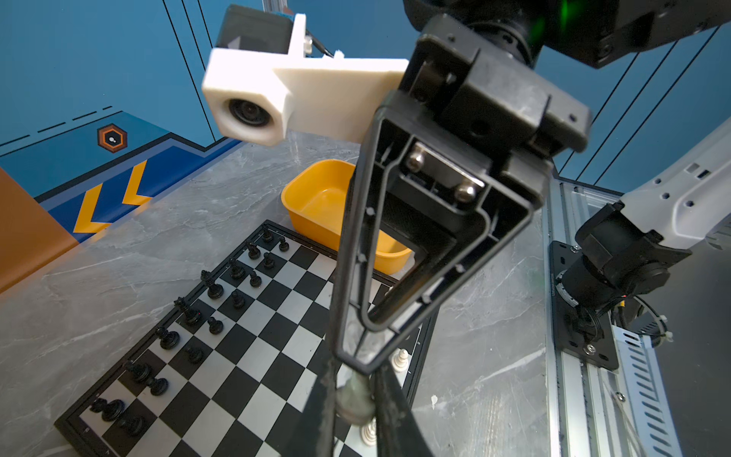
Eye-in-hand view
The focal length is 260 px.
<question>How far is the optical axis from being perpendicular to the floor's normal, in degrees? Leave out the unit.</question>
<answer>46</answer>
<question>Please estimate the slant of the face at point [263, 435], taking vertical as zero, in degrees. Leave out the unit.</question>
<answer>89</answer>
